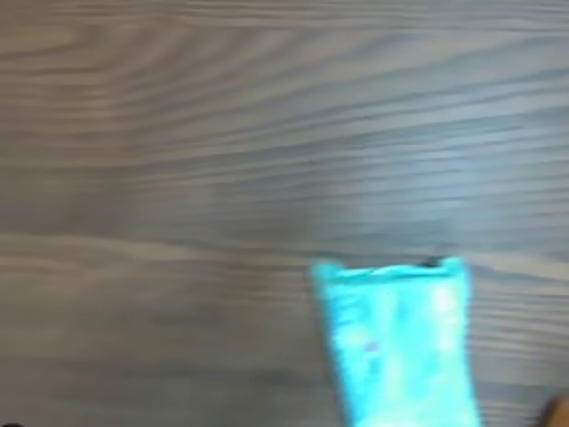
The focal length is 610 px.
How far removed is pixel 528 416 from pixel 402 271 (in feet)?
0.371

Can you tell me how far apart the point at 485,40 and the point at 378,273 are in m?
0.145

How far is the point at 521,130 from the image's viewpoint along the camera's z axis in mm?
339

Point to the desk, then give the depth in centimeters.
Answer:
(246, 93), 35.3 centimeters

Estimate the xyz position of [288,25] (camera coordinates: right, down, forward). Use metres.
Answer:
(0.002, -0.107, 0.353)

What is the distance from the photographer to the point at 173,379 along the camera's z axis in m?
0.348

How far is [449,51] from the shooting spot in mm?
344

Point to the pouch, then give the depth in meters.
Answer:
[406,375], 0.311 meters

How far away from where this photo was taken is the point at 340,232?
1.129 ft

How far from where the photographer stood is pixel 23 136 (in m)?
0.362

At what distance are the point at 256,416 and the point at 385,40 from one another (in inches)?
8.85

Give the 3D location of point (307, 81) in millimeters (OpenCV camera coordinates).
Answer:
(13, -74, 350)

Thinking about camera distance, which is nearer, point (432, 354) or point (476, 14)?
point (432, 354)

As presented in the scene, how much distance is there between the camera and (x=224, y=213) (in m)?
0.350

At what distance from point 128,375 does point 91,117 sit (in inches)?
5.96

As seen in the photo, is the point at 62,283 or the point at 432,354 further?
the point at 62,283

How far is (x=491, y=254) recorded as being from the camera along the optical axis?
337mm

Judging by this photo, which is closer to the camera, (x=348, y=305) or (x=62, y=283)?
(x=348, y=305)

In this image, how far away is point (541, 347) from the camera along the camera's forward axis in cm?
33.2
